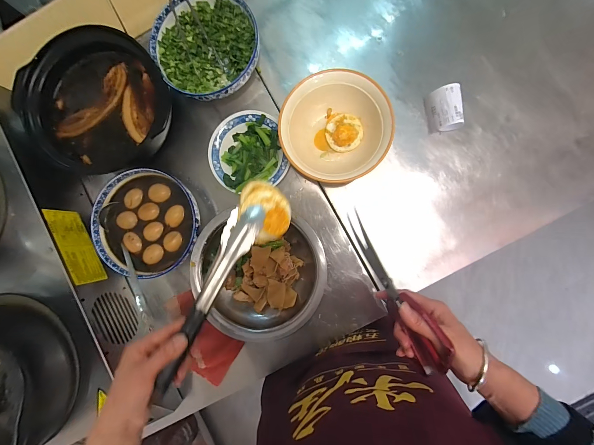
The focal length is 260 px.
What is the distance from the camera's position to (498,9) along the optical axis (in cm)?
53.9

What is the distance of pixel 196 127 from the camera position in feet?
2.027

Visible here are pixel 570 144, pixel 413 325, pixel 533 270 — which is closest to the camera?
pixel 413 325

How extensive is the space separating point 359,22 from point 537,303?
1423 mm

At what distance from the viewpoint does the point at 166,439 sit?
40.82 inches

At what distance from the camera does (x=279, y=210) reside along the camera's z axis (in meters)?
0.413

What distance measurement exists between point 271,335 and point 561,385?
60.40 inches

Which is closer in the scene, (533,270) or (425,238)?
(425,238)

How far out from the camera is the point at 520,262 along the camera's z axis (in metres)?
1.201

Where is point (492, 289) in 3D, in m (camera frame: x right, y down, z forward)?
(0.895, 0.305, 1.203)

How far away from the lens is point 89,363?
49.2 centimetres

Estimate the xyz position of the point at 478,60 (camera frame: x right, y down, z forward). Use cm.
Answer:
(37.4, -33.5, 54.4)

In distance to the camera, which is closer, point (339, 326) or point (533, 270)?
point (339, 326)

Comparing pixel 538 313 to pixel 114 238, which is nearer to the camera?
pixel 114 238

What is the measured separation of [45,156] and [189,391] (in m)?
0.580

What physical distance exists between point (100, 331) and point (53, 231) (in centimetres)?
20.5

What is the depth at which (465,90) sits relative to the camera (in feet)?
1.798

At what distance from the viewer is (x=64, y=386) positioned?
0.444 metres

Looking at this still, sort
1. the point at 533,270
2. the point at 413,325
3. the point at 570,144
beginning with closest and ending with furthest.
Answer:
1. the point at 413,325
2. the point at 570,144
3. the point at 533,270

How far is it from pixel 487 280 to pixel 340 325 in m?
1.007

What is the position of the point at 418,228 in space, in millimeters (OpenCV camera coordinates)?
(262, 14, 570)

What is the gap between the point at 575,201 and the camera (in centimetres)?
51.1

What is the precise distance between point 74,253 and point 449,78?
82.9cm
